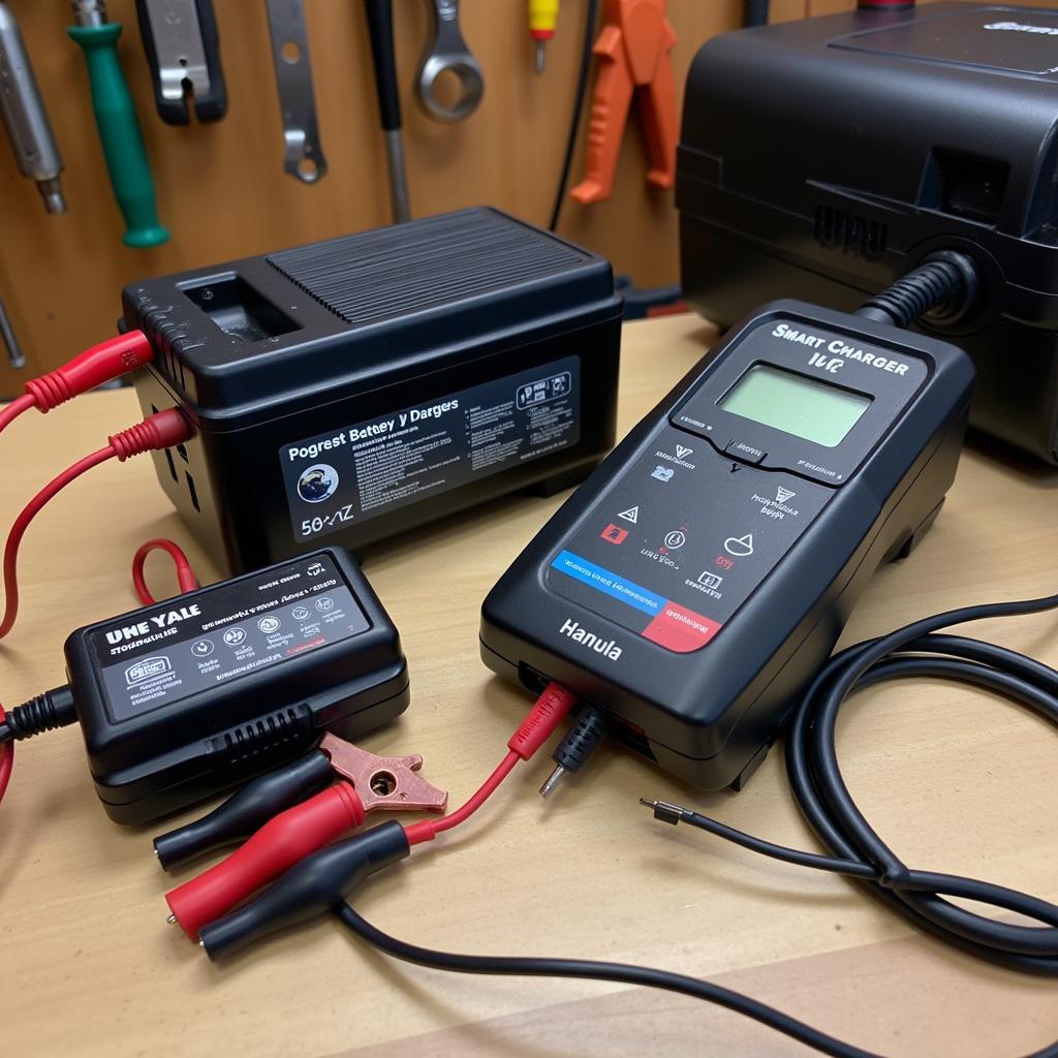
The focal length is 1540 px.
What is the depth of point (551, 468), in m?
0.716
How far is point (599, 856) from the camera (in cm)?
54.8
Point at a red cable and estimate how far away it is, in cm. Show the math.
Position in the image: (517, 753)
Endpoints: (414, 844), (571, 692)
Size in the image = sqrt((571 - 414)^2 + (844 - 692)^2) = 219 px
Real size ≈ 8.1 cm
Distance = focal length * real size / size in the image = 1540 * 8.1 / 219 = 57.0 cm
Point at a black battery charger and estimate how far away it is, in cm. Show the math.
Position in the image: (736, 532)
Endpoints: (583, 697), (956, 270)
Size in the image = sqrt((956 - 583)^2 + (697 - 270)^2) = 567 px
Real size ≈ 21.7 cm
Distance = focal length * real size / size in the image = 1540 * 21.7 / 567 = 58.9 cm
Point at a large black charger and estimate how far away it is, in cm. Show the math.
Position in the image: (377, 382)
Endpoints: (148, 411), (618, 332)
Size in the image = sqrt((618 - 148)^2 + (411 - 332)^2) = 477 px
Real size ≈ 20.2 cm
Distance = focal length * real size / size in the image = 1540 * 20.2 / 477 = 65.2 cm
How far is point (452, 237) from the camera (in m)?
0.707
